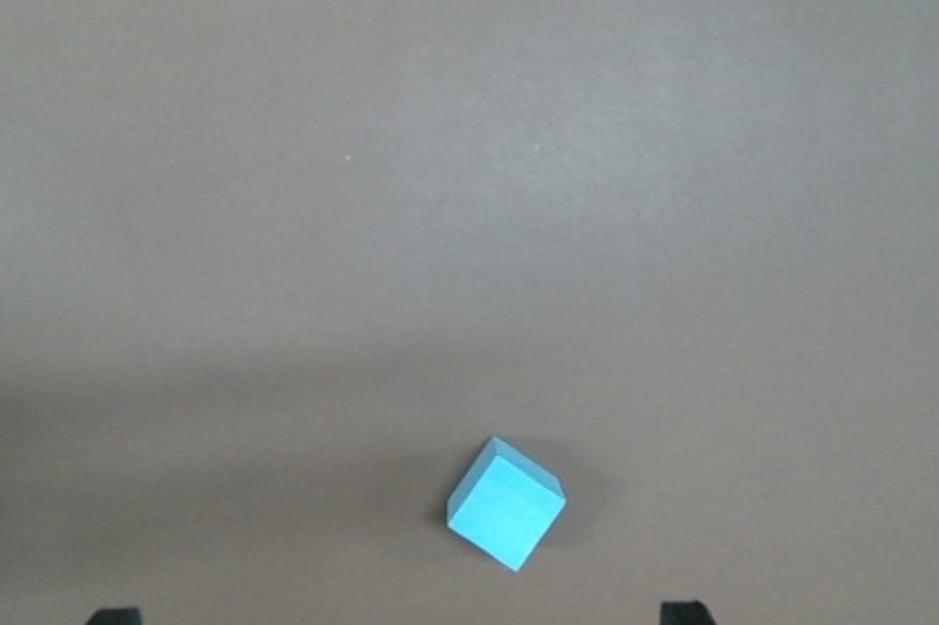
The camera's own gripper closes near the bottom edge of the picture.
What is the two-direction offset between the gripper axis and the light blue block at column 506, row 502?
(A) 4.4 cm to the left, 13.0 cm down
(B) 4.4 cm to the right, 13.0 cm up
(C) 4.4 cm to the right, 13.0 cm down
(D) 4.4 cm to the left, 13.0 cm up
(C) 4.4 cm to the right, 13.0 cm down
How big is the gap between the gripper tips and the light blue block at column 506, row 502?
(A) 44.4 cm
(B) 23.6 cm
(A) 44.4 cm
